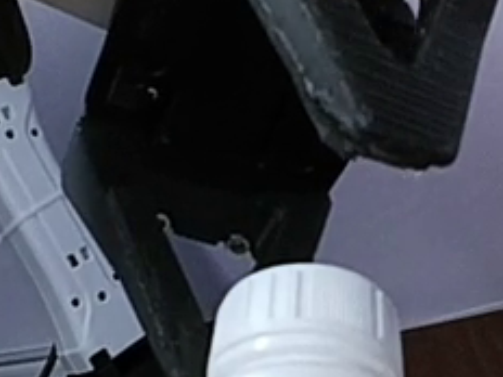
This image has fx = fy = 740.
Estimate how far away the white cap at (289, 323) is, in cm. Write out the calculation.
Actual span ≈ 2.7 cm
Edges: (215, 324), (397, 322)
Span in the image = √((397 − 215)² + (324 − 322)²) = 182 px
Distance from the camera = focal length × actual span ÷ span in the image = 740 × 2.7 ÷ 182 = 11.0 cm
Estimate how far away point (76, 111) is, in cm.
62.4
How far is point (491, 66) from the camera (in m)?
0.64
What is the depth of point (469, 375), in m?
0.61
